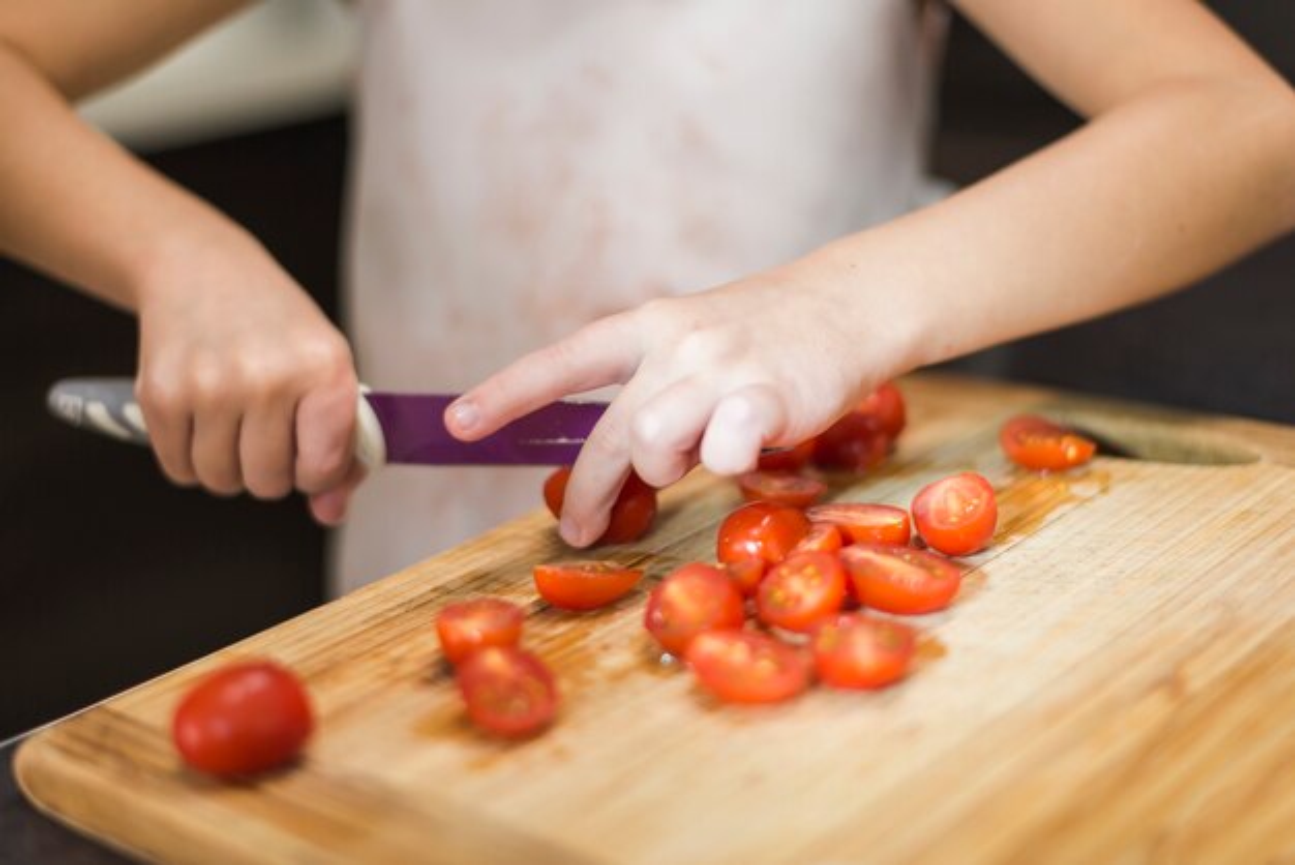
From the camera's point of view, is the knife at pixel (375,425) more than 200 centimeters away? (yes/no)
no
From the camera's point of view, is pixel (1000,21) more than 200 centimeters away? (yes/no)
no
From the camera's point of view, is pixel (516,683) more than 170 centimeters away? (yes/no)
no
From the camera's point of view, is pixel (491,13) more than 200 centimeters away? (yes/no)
no
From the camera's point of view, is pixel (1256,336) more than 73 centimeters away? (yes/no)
yes
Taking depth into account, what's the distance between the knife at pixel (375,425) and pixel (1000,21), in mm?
291
